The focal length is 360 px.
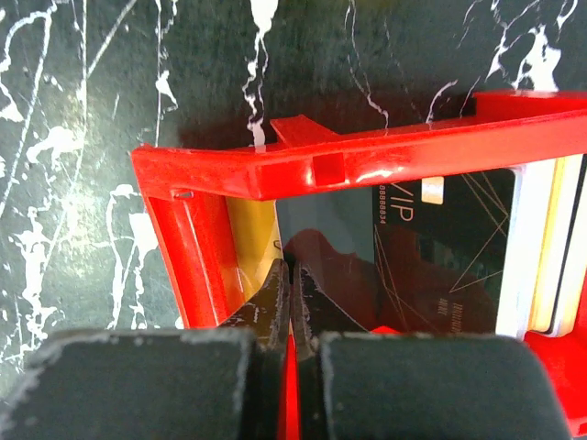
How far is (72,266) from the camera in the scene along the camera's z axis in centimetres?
16.0

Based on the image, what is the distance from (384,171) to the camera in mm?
86

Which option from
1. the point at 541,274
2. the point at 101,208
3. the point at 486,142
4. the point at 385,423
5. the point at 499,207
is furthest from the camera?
the point at 101,208

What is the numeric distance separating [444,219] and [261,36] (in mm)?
97

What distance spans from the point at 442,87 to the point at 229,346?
158 millimetres

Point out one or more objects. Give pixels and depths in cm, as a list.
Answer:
- red tray (367, 165): 8.5 cm

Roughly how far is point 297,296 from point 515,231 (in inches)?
2.71

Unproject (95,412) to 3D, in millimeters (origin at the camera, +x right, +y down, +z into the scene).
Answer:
(-17, 16, 30)

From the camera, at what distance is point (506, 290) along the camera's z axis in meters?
0.118

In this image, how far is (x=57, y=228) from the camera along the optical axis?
0.153 metres

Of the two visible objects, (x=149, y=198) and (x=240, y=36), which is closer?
(x=149, y=198)

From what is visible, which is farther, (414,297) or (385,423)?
(414,297)

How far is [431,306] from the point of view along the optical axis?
0.139 meters

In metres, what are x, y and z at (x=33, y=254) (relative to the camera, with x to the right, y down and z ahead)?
(-0.116, 0.013, 0.156)

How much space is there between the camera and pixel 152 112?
0.468 feet

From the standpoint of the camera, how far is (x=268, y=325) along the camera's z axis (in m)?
0.081

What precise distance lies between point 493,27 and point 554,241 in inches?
3.68

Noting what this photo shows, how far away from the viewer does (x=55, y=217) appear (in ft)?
0.498
